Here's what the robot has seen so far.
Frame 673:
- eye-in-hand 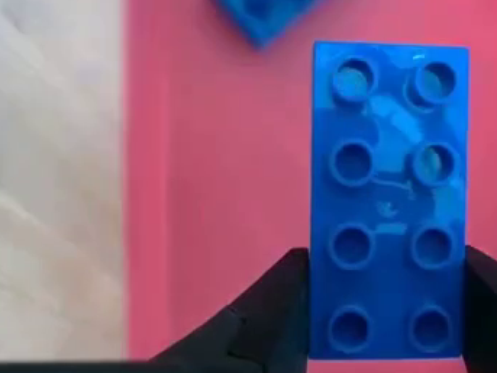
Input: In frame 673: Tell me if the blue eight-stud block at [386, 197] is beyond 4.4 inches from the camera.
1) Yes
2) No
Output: 2)
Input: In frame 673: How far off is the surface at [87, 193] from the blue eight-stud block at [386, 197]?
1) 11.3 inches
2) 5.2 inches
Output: 2)
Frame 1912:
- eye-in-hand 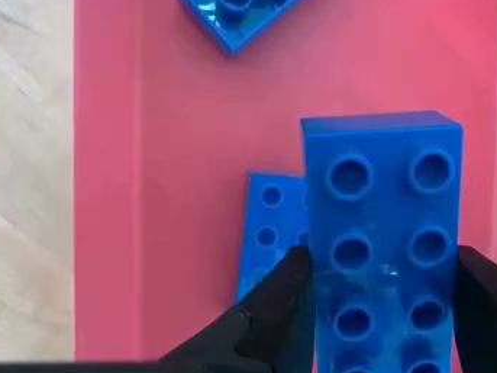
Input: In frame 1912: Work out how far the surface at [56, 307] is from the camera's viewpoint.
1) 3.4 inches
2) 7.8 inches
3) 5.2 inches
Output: 2)
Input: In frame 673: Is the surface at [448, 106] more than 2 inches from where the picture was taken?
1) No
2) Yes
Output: 2)
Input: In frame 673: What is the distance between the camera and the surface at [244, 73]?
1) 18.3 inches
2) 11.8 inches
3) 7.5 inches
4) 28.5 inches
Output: 3)
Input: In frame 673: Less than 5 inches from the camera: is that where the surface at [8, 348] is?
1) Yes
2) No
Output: 2)
